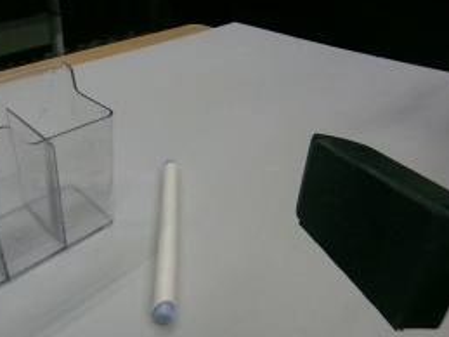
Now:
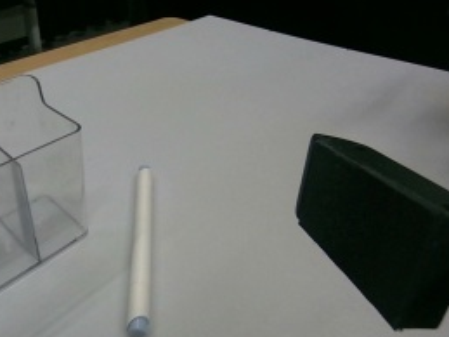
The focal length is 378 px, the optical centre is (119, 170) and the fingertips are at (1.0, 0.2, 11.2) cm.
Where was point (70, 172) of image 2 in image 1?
[98, 161]
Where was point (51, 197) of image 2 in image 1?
[76, 186]
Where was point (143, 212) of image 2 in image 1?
[169, 204]
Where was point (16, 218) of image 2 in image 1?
[45, 203]
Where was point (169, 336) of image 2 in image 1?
[194, 322]
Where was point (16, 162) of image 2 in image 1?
[49, 142]
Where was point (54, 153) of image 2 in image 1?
[85, 138]
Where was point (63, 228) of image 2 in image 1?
[89, 216]
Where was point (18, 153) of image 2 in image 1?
[50, 134]
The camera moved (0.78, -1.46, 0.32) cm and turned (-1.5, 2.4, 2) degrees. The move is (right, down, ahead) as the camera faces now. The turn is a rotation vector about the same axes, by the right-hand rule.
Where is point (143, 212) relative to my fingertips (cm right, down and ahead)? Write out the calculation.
Same point in image 1: (169, 204)
Lens distortion: small
Without the rotation = (169, 204) rotated by (1.5, -2.4, -2) degrees = (154, 192)
Disparity in y = 192 − 212 = -20 px
Pixels from centre = 192 − 170 = 22 px
Depth = (focal length × move down − pixels from centre × move ahead) / disparity = (378 × (-1.46) − 22 × 0.32) / (-20) = (-551.88 − 7.04) / (-20) = -558.92 / (-20) = 27.9 cm
Right of the camera = (x − centre x) × depth / focal length = (143 − 119) × 27.9 / 378 = 1.8 cm
Down from the camera = (y − centre y) × depth / focal length = (212 − 170) × 27.9 / 378 = 3.1 cm
Offset = (right, down, depth) − fingertips = (1.8, 3.1, 27.9) − (1.0, 0.2, 11.2) = (0.8, 2.9, 16.7) cm
Between the fingers? no
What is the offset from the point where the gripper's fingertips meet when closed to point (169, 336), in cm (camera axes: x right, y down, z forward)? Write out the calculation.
Same point in image 1: (194, 322)
Lens distortion: small
Without the rotation = (194, 322) rotated by (1.5, -2.4, -2) degrees = (182, 307)
Disparity in y = 307 − 336 = -29 px
Pixels from centre = 307 − 170 = 137 px
Depth = (focal length × move down − pixels from centre × move ahead) / disparity = (378 × (-1.46) − 137 × 0.32) / (-29) = (-551.88 − 43.84) / (-29) = -595.72 / (-29) = 20.5 cm
Right of the camera = (x − centre x) × depth / focal length = (169 − 119) × 20.5 / 378 = 2.7 cm
Down from the camera = (y − centre y) × depth / focal length = (336 − 170) × 20.5 / 378 = 9.0 cm
Offset = (right, down, depth) − fingertips = (2.7, 9.0, 20.5) − (1.0, 0.2, 11.2) = (1.7, 8.8, 9.3) cm
Between the fingers? no
